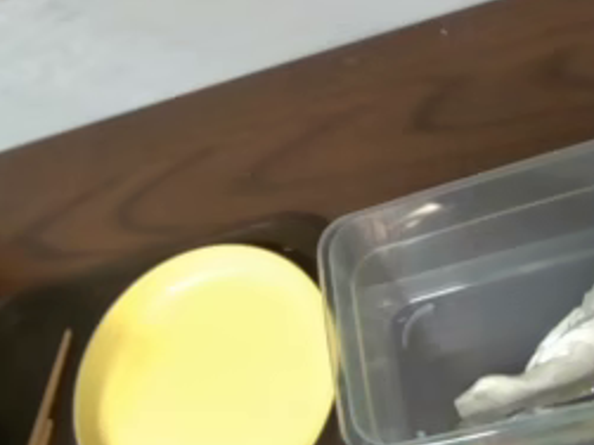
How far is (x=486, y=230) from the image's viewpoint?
42.8 centimetres

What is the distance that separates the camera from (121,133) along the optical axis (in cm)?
65.3

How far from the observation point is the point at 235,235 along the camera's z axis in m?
0.55

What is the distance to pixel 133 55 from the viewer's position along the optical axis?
0.61 metres

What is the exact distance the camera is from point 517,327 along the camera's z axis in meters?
0.44

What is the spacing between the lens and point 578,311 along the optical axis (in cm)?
40.0

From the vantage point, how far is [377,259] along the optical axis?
1.409ft

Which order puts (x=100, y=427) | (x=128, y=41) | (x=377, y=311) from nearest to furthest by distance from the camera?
(x=377, y=311) < (x=100, y=427) < (x=128, y=41)

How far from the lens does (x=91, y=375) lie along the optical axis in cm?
52.0

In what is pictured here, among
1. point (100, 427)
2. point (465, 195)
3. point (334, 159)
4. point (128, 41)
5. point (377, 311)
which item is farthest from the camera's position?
point (128, 41)

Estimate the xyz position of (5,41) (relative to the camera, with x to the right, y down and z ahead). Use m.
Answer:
(-0.218, -0.135, 0.597)

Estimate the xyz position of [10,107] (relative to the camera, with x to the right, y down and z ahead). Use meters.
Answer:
(-0.237, -0.094, 0.654)

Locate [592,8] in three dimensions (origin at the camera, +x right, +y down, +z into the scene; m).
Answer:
(0.207, -0.149, 0.544)

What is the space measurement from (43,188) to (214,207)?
0.17 metres

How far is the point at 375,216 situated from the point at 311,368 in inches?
4.81

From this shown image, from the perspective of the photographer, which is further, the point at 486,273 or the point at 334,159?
the point at 334,159

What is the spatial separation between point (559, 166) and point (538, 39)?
0.19 m

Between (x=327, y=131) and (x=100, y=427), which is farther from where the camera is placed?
(x=327, y=131)

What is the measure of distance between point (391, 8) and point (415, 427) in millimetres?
316

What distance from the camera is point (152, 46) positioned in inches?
23.91

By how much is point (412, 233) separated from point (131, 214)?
265 millimetres

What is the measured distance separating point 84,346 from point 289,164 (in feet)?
0.65

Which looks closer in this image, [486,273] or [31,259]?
[486,273]
